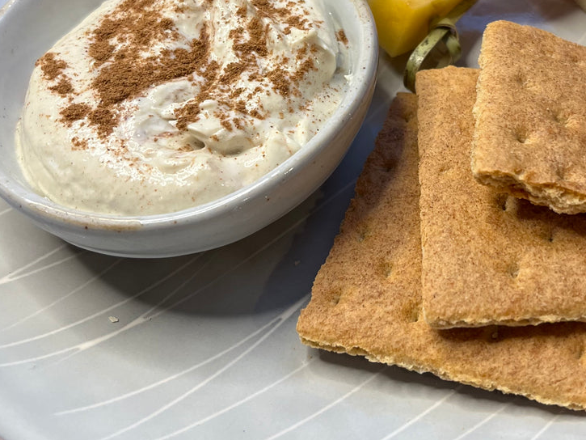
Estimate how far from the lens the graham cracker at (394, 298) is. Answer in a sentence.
The graham cracker at (394, 298) sits about 241 mm away.
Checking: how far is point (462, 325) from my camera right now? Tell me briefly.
Estimated at 230 mm.
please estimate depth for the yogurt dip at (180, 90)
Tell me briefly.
Around 259 mm.
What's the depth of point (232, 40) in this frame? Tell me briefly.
Around 268 mm.
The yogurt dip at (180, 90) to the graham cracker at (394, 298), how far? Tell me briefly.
Looks like 63 mm.
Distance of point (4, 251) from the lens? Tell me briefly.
Somewhere near 262 mm.
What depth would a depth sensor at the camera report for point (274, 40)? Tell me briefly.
Approximately 266 mm.
